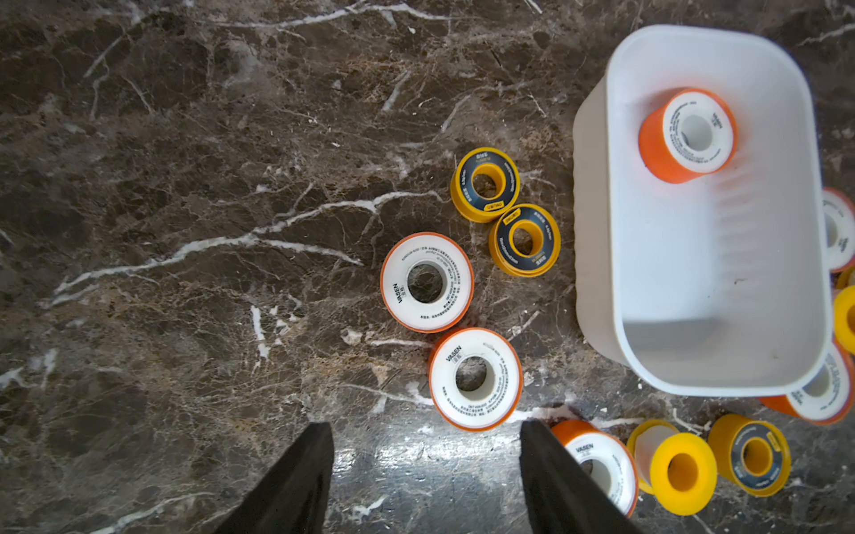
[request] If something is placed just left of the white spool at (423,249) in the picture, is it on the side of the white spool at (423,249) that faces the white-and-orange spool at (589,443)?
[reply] no
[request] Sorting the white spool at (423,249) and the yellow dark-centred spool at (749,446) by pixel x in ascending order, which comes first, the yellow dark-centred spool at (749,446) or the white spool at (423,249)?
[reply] the white spool
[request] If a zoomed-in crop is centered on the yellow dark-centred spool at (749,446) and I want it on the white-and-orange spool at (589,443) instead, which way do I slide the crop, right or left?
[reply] left
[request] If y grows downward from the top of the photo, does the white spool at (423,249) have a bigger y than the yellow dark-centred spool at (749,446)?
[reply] no
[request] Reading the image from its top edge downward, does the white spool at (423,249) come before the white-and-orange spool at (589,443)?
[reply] yes
